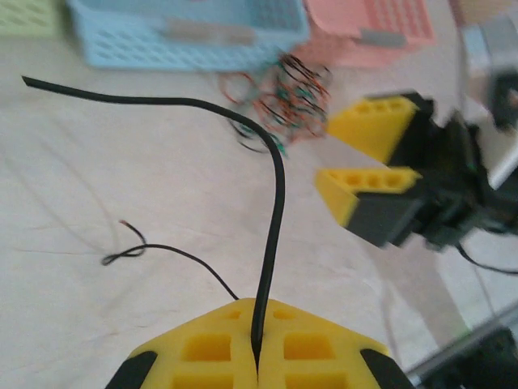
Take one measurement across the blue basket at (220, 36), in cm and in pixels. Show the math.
True size ≈ 20.3 cm
Opposite edges: (79, 35), (308, 35)
Size in pixels = 308 - 79 = 229 px
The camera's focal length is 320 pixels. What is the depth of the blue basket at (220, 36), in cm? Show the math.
Distance = focal length × true size / size in pixels = 320 × 20.3 / 229 = 28.4 cm
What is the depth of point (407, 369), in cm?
38.5
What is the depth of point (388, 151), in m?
0.257
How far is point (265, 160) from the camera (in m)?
0.358
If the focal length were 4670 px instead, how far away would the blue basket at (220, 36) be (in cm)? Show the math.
Distance = focal length × true size / size in pixels = 4670 × 20.3 / 229 = 414.0 cm
